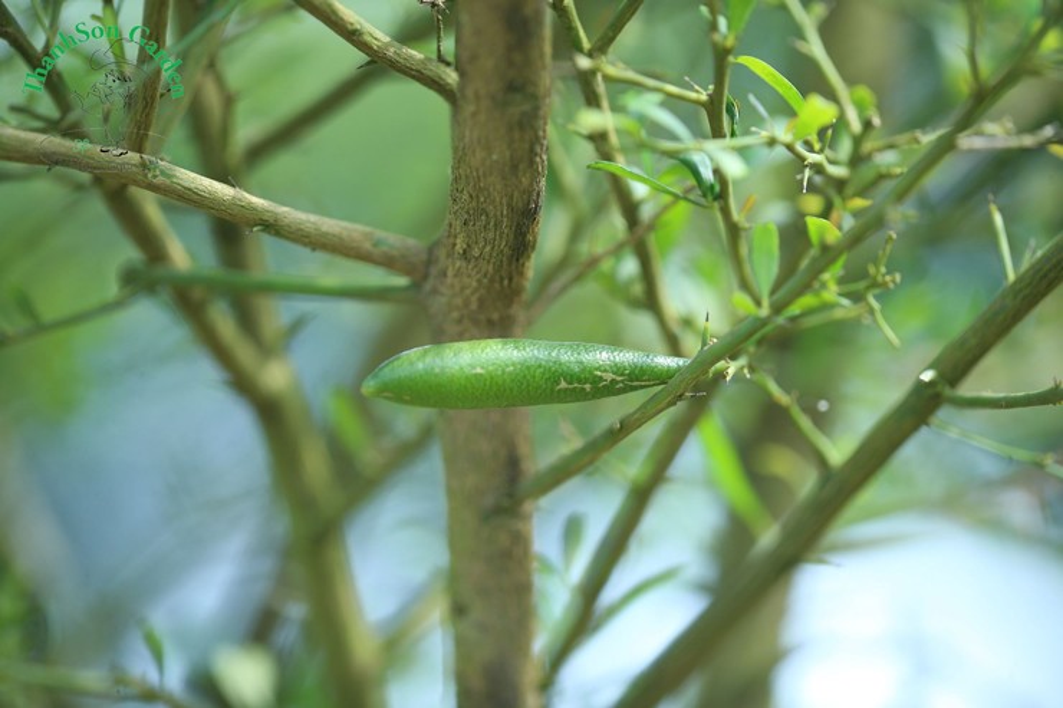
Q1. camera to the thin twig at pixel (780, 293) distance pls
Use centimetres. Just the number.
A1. 40

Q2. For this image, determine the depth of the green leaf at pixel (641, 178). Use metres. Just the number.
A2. 0.37

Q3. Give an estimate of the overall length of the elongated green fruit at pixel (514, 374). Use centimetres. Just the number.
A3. 7

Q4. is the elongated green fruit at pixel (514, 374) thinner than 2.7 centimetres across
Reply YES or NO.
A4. YES.

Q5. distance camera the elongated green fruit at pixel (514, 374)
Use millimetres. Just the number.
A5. 356

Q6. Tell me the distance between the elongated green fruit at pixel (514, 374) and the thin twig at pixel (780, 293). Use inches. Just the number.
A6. 3

